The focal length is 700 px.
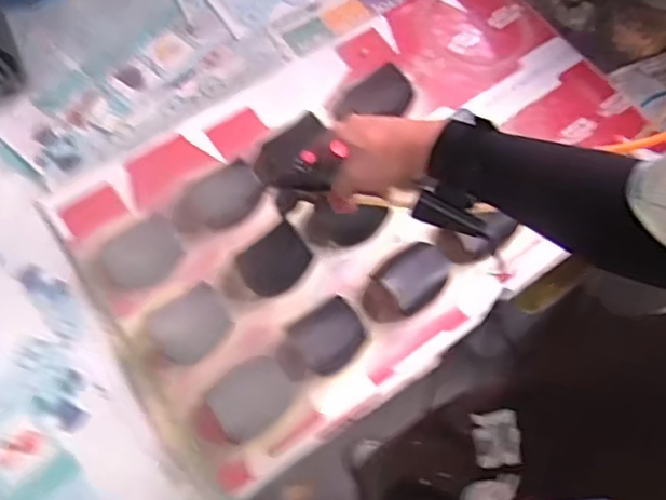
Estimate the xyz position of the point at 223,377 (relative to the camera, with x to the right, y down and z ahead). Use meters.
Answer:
(-0.129, 0.151, 0.833)

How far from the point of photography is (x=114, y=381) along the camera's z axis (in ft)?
2.83

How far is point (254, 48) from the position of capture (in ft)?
3.65

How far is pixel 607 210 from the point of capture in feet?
1.94

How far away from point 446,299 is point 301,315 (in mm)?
195

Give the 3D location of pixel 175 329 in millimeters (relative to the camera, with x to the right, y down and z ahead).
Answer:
(-192, 97, 860)

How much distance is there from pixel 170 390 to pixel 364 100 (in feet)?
1.65

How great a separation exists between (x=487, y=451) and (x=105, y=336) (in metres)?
0.59

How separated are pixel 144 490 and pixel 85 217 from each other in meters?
0.37

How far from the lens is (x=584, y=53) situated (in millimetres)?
1137

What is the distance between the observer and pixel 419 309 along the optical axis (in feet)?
3.02

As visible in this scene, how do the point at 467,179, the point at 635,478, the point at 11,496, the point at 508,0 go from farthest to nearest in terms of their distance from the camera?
the point at 508,0 > the point at 11,496 > the point at 467,179 > the point at 635,478

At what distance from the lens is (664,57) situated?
1111 millimetres

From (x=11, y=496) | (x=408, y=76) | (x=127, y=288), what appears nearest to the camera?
(x=11, y=496)

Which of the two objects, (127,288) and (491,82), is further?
(491,82)

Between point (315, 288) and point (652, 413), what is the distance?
0.59 m

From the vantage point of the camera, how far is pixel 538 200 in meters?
0.61

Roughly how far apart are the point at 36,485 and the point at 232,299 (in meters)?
0.31

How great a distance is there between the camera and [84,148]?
100.4 cm

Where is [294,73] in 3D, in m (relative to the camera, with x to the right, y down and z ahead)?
(-0.060, -0.273, 1.087)

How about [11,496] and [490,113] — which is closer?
[11,496]

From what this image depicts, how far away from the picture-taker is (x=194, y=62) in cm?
110.2
